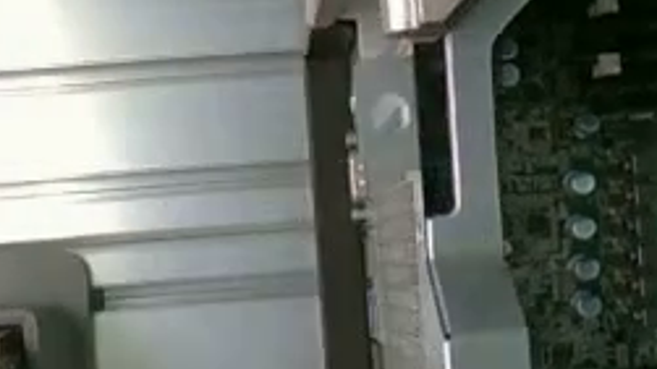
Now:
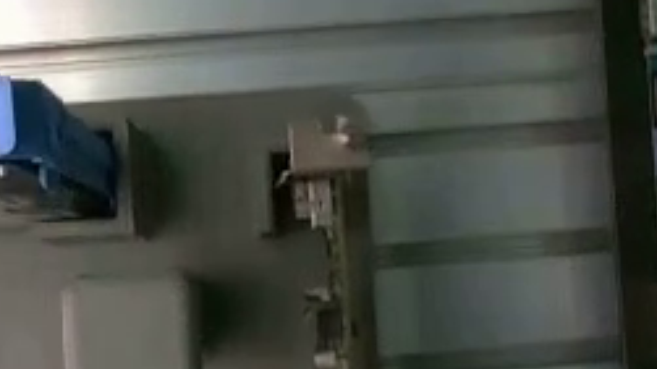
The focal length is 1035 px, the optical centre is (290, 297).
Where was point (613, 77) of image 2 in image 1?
[326, 237]
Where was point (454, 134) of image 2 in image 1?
[178, 288]
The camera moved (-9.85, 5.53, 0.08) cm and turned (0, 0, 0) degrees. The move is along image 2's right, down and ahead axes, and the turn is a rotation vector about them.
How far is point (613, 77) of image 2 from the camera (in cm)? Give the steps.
In image 1: (326, 237)
Lens distortion: small
With the camera's turn undone = (326, 237) rotated by (0, 0, 0) degrees = (326, 237)
Parallax in x = 326 − 613 = -287 px
Pixels from centre = 326 − 290 = 36 px
Depth = (focal length × move right − pixels from centre × move ahead) / parallax = (1035 × (-9.85) − 36 × 0.08) / (-287) = (-10194.75 − 2.88) / (-287) = -10197.63 / (-287) = 35.5 cm
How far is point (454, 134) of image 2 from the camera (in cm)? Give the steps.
In image 1: (178, 288)
Lens distortion: small
With the camera's turn undone = (178, 288) rotated by (0, 0, 0) degrees = (178, 288)
Parallax in x = 178 − 454 = -276 px
Pixels from centre = 178 − 290 = -112 px
Depth = (focal length × move right − pixels from centre × move ahead) / parallax = (1035 × (-9.85) − (-112) × 0.08) / (-276) = (-10194.75 − (-8.96)) / (-276) = -10185.79 / (-276) = 36.9 cm
